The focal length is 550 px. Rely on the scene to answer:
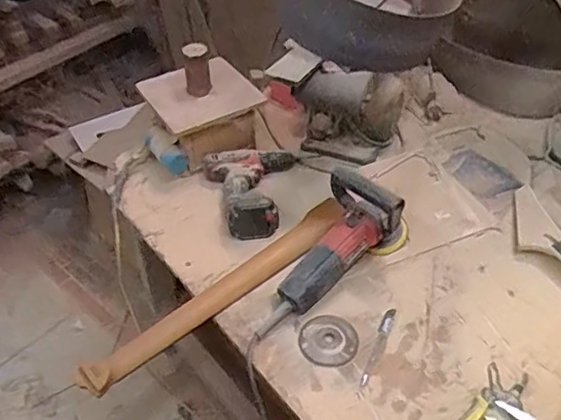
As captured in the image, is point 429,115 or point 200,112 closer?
point 200,112

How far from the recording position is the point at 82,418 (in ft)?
4.760

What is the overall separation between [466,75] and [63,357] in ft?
4.338

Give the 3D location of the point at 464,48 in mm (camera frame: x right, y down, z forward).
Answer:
(404, -353, 1242)

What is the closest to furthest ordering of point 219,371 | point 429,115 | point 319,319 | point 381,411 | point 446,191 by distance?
point 381,411, point 319,319, point 446,191, point 429,115, point 219,371

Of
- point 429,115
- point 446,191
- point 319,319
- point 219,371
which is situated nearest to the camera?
point 319,319

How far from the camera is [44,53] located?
1.923m

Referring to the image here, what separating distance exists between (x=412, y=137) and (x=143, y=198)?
1.874 ft

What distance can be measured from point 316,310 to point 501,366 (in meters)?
0.278

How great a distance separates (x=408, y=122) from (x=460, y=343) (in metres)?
0.547

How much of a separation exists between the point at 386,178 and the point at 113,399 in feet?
3.178

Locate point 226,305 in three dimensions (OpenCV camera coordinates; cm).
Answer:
(-8.7, 15.5, 86.9)

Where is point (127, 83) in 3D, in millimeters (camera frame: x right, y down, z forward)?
(-611, -501, 2186)

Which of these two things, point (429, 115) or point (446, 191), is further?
point (429, 115)

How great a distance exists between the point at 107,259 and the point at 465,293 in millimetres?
1409

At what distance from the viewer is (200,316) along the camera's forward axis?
0.841 m

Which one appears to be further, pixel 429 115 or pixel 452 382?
pixel 429 115

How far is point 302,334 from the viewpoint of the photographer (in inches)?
32.49

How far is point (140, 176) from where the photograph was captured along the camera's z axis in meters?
1.091

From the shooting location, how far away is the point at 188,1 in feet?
6.370

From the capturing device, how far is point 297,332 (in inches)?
32.59

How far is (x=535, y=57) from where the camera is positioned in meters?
1.178

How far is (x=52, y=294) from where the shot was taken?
1714 mm
